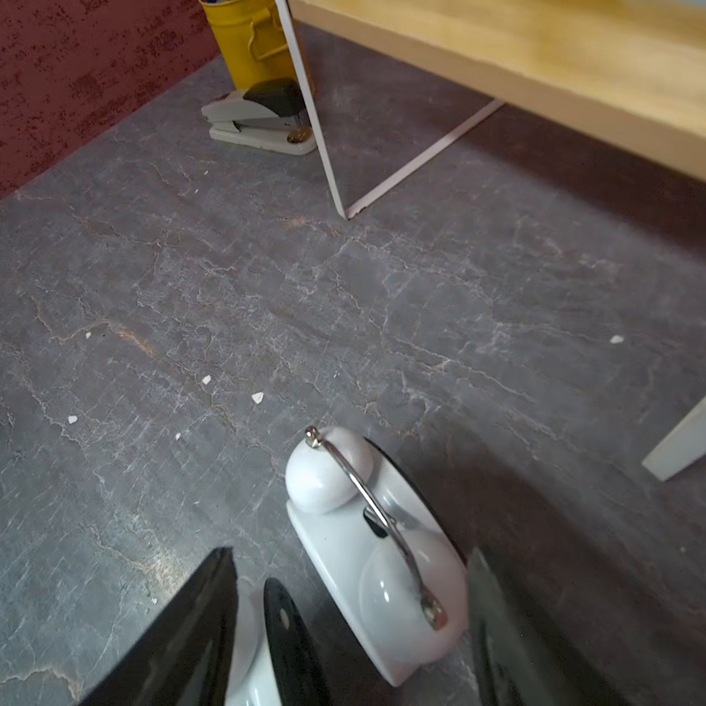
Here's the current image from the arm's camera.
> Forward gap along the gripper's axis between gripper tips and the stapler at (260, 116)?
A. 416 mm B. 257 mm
A
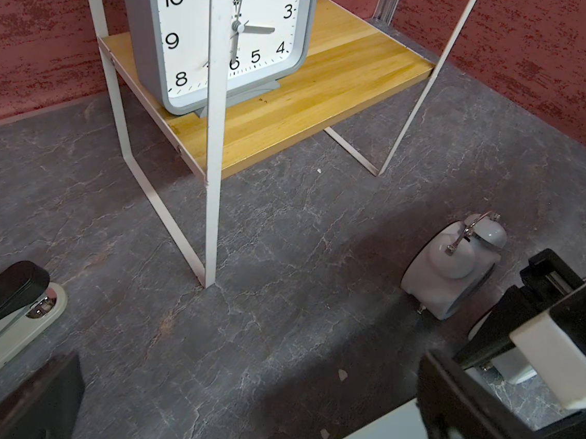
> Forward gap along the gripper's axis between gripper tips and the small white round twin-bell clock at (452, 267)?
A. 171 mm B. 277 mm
A
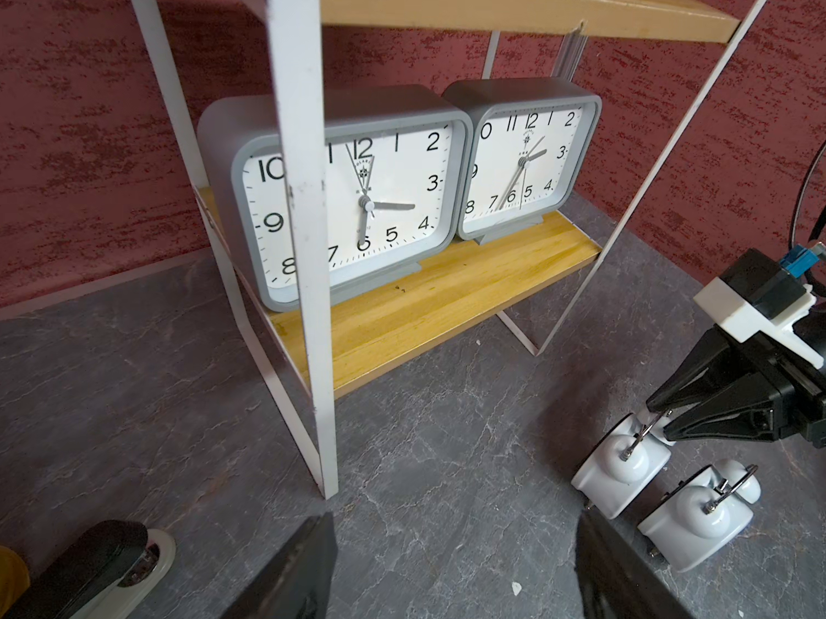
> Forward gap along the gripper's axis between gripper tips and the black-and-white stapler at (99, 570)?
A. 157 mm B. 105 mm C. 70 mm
C
